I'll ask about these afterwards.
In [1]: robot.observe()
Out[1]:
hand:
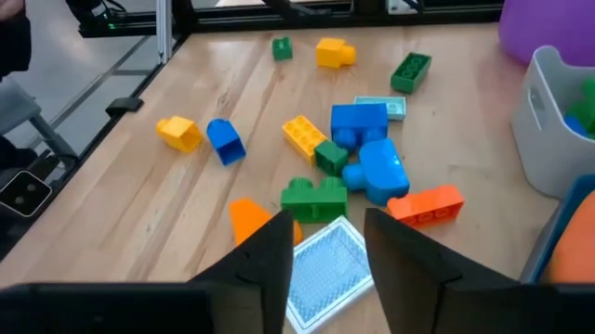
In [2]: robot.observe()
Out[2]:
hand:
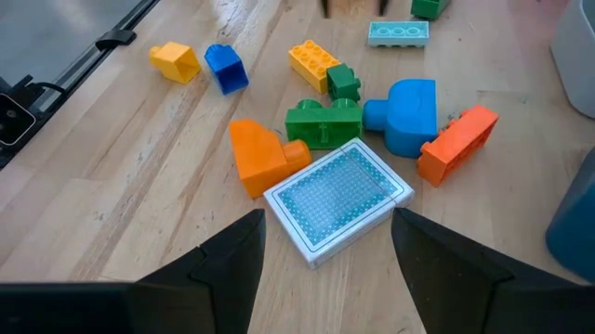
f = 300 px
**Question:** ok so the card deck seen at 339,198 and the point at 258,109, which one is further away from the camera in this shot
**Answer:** the point at 258,109

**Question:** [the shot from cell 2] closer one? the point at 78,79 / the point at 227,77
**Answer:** the point at 227,77

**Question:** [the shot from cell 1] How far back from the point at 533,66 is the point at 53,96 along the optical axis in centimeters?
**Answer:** approximately 187.9 centimeters

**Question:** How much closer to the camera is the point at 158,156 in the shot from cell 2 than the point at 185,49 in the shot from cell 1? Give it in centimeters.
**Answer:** 28.8 centimeters

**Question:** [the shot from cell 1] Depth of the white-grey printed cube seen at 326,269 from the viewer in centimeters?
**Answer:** approximately 25.3 centimeters

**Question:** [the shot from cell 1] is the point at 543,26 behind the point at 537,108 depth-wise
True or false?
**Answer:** true

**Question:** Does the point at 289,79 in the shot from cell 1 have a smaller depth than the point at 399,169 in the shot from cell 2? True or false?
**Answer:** false

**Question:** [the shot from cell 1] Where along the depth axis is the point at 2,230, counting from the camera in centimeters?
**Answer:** approximately 34.8 centimeters

